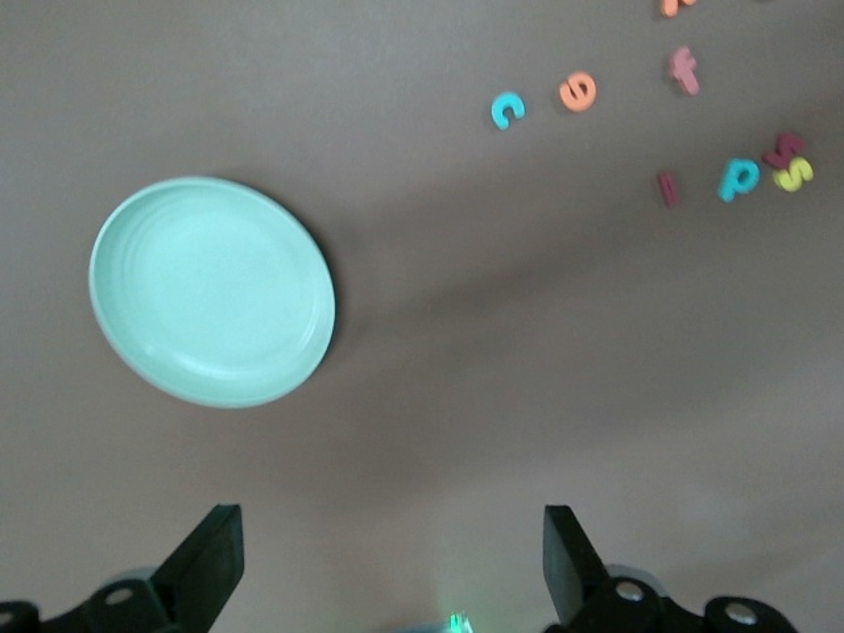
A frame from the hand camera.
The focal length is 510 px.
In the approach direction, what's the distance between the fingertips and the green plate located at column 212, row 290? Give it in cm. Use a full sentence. For the fingertips to be even with the green plate located at column 212, row 290, the arm must advance 27.2 centimeters.
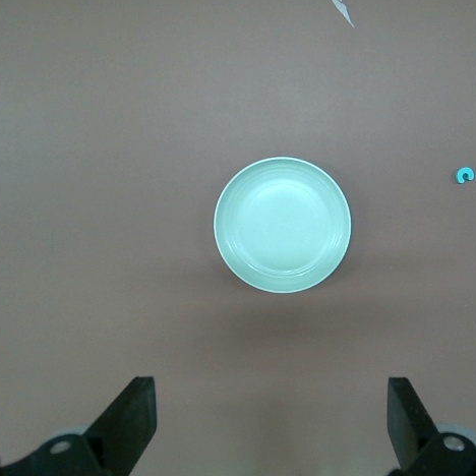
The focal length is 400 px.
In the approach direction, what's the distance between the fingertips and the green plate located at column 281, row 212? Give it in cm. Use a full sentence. For the fingertips to be even with the green plate located at column 281, row 212, the arm must advance 42.6 centimeters.
